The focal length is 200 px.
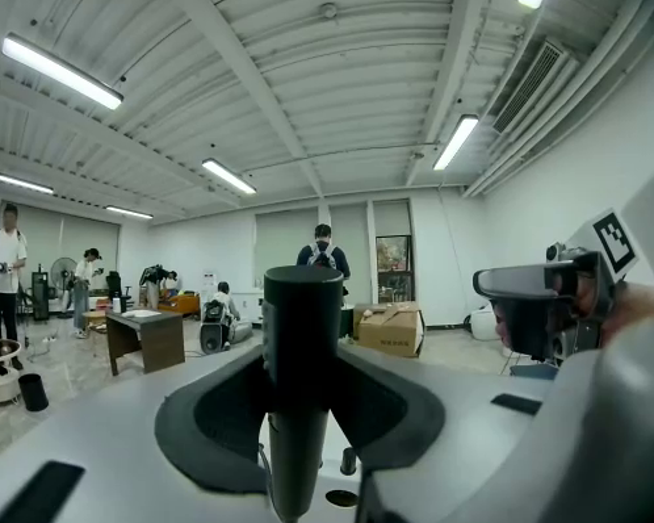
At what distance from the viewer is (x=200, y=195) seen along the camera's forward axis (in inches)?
141.48

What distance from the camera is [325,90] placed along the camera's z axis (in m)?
1.546

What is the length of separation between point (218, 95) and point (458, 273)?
451.6cm

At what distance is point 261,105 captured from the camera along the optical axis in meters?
1.434

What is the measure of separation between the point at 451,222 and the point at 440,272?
98.3cm

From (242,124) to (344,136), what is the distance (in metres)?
1.301

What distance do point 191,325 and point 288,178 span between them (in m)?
3.539

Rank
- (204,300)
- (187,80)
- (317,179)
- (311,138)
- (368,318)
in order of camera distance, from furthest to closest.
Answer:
(204,300)
(317,179)
(368,318)
(311,138)
(187,80)

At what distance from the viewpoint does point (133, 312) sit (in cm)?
135.2

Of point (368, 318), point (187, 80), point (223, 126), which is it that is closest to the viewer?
point (187, 80)

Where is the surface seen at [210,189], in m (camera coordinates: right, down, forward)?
(-1.928, -1.210, 2.826)

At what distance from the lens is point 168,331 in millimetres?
1406

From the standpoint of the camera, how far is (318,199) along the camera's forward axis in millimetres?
4036

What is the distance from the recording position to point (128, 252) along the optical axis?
3.788m

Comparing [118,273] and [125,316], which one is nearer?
[125,316]

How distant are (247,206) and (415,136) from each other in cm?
351.0

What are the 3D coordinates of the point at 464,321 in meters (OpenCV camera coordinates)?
(2.613, 1.133, 3.411)

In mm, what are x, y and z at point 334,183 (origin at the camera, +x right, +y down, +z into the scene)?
(170, -1548, 3767)

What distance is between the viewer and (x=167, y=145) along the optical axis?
73.13 inches

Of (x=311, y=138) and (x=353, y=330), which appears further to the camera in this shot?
(x=353, y=330)

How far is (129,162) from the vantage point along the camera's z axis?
6.248 feet

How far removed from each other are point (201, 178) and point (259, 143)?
1.424 metres
